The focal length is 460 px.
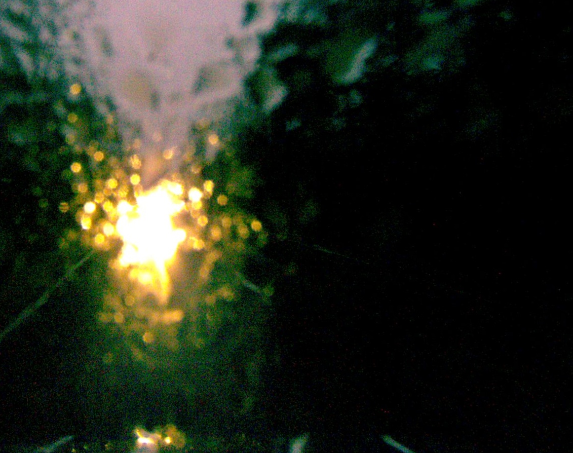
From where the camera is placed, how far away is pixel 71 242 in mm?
16902

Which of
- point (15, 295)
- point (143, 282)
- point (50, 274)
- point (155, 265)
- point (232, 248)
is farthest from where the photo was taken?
point (232, 248)

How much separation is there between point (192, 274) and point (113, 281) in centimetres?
167

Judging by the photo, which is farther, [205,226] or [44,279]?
[205,226]

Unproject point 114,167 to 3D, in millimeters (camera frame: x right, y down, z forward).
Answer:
(-27671, -9639, 72065)

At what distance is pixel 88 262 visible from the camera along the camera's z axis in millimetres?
11181

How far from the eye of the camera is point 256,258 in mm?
12562

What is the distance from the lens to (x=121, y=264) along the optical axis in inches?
422

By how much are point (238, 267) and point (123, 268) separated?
2.67 meters

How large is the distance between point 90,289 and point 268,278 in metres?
3.51

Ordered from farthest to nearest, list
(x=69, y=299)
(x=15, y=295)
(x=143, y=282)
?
(x=143, y=282), (x=15, y=295), (x=69, y=299)

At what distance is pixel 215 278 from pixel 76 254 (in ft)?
20.4

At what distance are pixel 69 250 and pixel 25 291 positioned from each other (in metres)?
7.04

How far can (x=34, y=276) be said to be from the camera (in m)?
9.53

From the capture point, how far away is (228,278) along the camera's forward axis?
9078mm

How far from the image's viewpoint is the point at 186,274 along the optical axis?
964cm

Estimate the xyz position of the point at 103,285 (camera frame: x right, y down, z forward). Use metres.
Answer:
(-3.32, 1.14, 8.17)

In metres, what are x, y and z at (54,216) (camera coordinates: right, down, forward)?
(-18.94, -0.74, 35.41)

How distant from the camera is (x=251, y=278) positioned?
30.7 feet

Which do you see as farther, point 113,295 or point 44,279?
point 44,279

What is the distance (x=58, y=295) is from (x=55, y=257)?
20.8 ft

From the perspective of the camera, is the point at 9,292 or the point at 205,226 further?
the point at 205,226

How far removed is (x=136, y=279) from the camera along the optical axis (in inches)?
350
